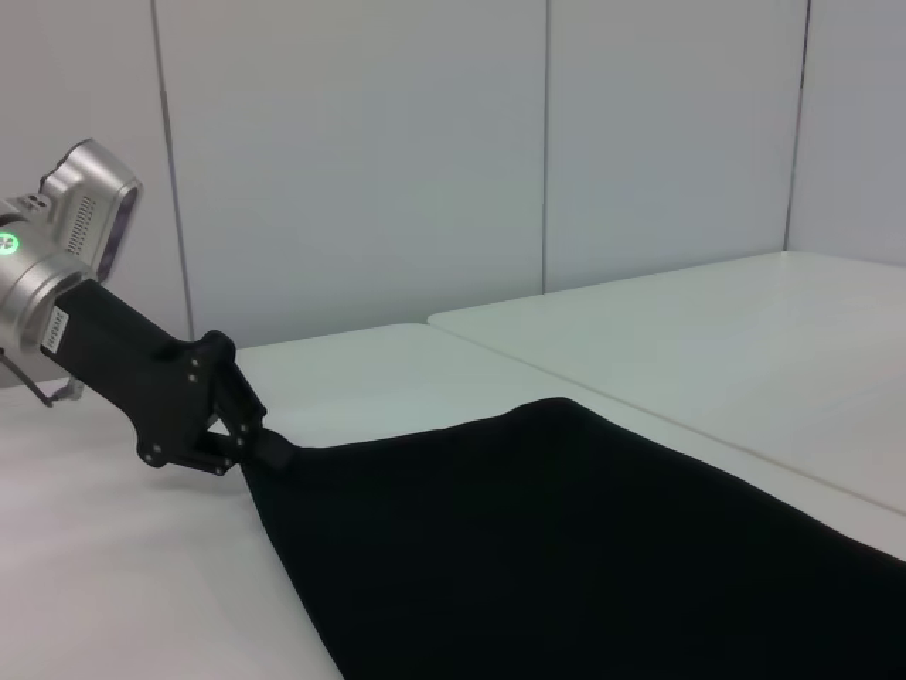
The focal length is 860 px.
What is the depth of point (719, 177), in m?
1.077
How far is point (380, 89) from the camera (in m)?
0.837
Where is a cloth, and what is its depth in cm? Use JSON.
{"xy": [535, 541], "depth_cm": 42.6}
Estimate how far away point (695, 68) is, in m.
1.012
